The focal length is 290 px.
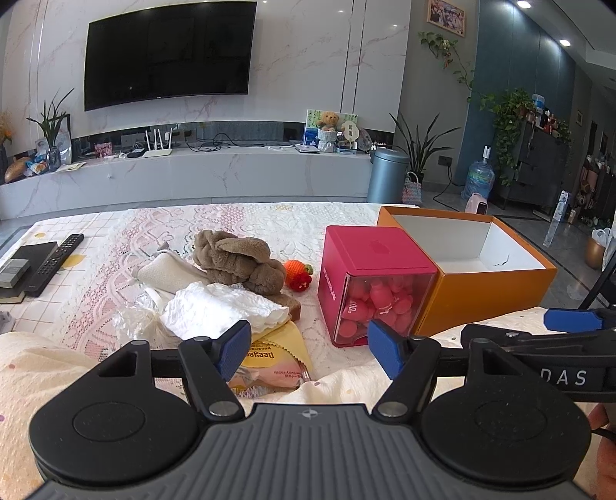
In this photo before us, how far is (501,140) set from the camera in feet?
7.136

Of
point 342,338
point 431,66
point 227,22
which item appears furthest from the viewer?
point 431,66

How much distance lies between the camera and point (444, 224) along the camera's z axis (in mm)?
518

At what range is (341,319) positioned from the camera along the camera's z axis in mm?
338

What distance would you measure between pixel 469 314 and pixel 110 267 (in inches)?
23.64

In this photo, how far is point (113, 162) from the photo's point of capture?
1462mm

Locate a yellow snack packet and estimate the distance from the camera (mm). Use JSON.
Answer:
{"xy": [270, 362], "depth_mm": 262}

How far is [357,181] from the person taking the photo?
77.39 inches

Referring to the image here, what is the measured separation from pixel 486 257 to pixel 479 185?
2189mm

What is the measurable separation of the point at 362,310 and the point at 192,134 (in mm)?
1914

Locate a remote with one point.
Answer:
(54, 264)

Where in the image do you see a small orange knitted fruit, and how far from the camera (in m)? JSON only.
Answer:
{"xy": [297, 272], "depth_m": 0.432}

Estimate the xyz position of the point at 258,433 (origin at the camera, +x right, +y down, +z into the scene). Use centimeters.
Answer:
(-1.1, 3.8, 5.3)

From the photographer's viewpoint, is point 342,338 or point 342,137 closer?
point 342,338

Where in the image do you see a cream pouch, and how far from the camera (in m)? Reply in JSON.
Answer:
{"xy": [166, 273], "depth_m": 0.347}

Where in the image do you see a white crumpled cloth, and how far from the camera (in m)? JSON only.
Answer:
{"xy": [220, 308], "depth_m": 0.281}

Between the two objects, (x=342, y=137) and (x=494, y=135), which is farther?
(x=494, y=135)

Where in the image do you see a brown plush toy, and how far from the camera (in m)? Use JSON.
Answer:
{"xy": [239, 260], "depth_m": 0.349}

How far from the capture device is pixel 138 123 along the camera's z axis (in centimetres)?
158.7

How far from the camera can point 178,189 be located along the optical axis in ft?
5.539

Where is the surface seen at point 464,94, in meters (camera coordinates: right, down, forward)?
(1.382, -1.463, 1.988)

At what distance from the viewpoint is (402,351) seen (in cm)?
10.0

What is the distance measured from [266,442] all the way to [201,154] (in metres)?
1.839
